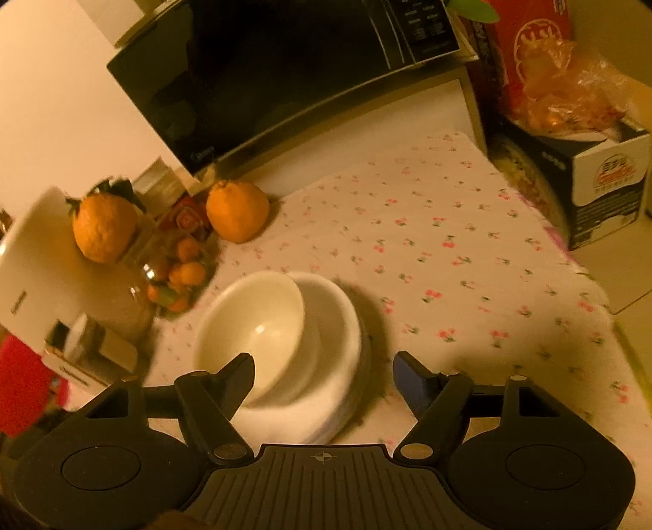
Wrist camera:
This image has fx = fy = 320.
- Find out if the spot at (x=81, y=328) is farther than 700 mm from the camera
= no
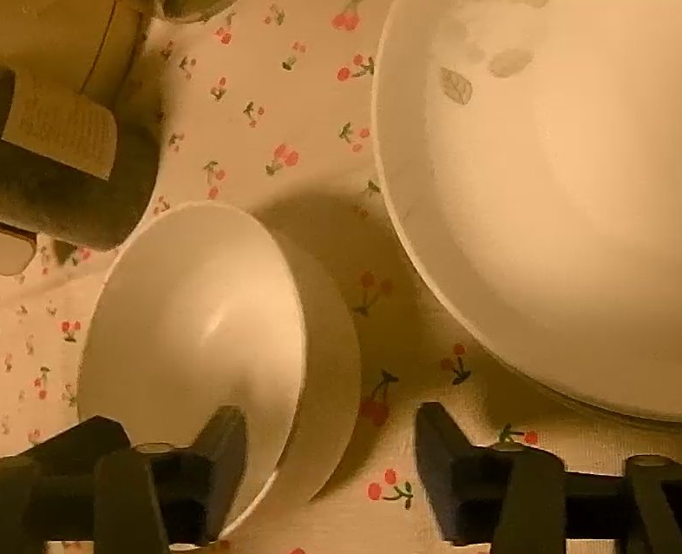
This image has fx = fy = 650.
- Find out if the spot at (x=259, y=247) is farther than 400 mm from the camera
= no
